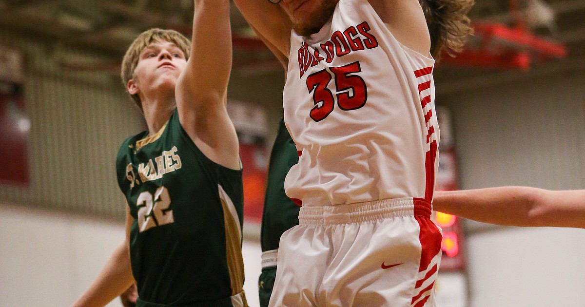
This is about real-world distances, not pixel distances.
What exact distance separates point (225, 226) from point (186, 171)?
31 centimetres

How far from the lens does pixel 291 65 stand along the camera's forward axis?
5.15 meters

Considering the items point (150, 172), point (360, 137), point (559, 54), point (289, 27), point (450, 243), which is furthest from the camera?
point (450, 243)

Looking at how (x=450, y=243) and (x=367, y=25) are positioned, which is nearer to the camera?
(x=367, y=25)

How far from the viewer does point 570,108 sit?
27.5m

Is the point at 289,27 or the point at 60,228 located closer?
the point at 289,27

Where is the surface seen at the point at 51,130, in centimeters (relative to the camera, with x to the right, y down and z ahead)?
(-390, -37, 2316)

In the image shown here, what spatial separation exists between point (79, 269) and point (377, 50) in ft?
60.7

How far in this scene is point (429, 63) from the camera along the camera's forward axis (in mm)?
4879

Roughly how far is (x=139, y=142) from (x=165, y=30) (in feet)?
2.45

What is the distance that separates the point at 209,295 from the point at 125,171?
113cm

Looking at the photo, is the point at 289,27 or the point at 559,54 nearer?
the point at 289,27

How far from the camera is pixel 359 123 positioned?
454 centimetres

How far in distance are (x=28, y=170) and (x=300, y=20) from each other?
17452mm

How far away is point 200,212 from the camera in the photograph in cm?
644

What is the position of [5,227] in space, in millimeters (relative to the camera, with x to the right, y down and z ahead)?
(-4216, 1085, 21016)

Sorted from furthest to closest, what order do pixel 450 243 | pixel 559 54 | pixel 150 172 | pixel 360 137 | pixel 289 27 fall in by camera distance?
pixel 450 243, pixel 559 54, pixel 150 172, pixel 289 27, pixel 360 137

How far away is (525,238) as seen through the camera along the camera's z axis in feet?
89.4

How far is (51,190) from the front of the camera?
74.4 feet

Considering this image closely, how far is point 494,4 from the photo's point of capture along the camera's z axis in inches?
1057

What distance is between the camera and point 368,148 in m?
4.51

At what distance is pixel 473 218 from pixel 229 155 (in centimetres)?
163

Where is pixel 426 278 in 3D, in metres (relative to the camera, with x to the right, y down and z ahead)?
(0.41, 0.38, 4.40)
